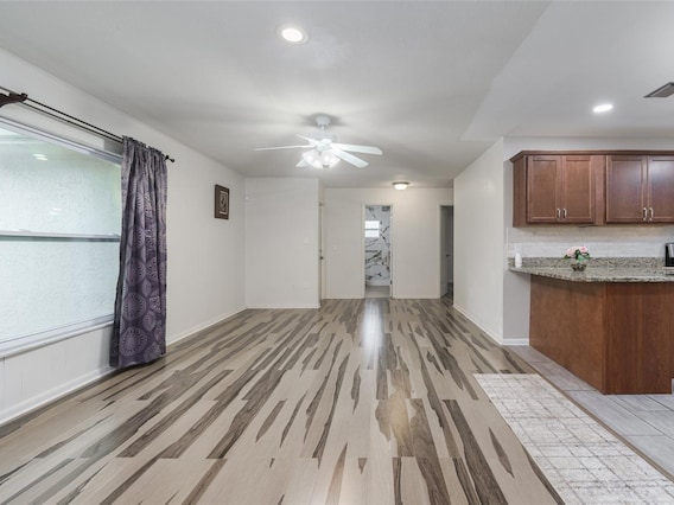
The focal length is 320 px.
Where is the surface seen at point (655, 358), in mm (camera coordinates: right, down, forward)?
(2461, 819, 2338)

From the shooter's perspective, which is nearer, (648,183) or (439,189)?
(648,183)

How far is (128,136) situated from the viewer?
3079 millimetres

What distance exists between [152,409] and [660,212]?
5.13m

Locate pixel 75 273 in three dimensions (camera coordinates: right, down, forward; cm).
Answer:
(-218, 17, 277)

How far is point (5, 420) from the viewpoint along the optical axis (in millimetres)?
2137

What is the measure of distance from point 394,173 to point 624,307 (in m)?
3.71

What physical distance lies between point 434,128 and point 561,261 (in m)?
2.13

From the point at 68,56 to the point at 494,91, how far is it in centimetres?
307

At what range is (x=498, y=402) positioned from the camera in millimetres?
2218

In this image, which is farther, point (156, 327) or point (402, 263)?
point (402, 263)

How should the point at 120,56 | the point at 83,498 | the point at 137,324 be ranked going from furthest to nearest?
the point at 137,324 > the point at 120,56 > the point at 83,498

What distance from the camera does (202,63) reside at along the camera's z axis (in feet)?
7.29

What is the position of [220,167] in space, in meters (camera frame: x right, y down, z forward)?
(-1.76, -1.29, 4.91)

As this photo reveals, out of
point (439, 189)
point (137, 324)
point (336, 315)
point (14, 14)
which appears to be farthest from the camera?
point (439, 189)

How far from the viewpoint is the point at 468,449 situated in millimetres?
1712

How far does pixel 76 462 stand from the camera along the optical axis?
1.72m

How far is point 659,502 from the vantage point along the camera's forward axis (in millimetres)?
1334

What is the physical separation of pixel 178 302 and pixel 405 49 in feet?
11.7

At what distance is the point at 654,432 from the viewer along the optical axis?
1854 mm

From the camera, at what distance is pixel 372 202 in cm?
669

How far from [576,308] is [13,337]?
4.34 m

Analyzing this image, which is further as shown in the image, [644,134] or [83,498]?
[644,134]
